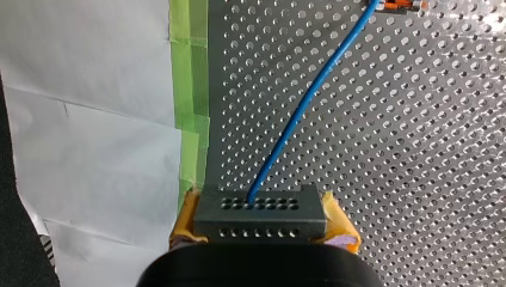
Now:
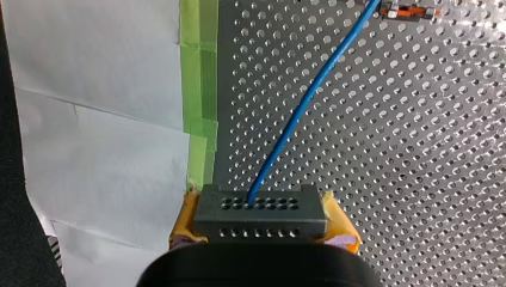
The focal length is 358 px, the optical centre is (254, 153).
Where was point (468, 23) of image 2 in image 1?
[455, 16]
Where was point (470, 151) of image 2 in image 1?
[459, 142]
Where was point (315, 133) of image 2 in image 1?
[307, 127]
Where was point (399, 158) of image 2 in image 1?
[389, 150]
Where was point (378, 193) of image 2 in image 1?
[370, 185]
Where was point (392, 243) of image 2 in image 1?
[383, 234]
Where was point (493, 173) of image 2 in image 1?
[481, 164]
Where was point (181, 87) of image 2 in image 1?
[172, 83]
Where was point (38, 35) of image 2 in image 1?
[26, 32]
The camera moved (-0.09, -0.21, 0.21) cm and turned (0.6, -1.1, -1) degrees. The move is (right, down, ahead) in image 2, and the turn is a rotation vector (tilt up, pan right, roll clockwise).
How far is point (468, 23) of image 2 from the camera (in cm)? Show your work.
Same point in image 1: (455, 16)
Lens distortion: small
Corrected for the turn = (455, 16) rotated by (-0.6, 1.1, 1) degrees = (466, 22)
Shift in x = 466 - 468 = -2 px, too small to triangulate
Depth by eye ≈ 38.6 cm
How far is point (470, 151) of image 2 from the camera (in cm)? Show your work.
Same point in image 1: (459, 142)
Lens distortion: small
Corrected for the turn = (459, 142) rotated by (-0.6, 1.1, 1) degrees = (468, 149)
Shift in x = 468 - 470 = -2 px, too small to triangulate
Depth by eye ≈ 43.9 cm
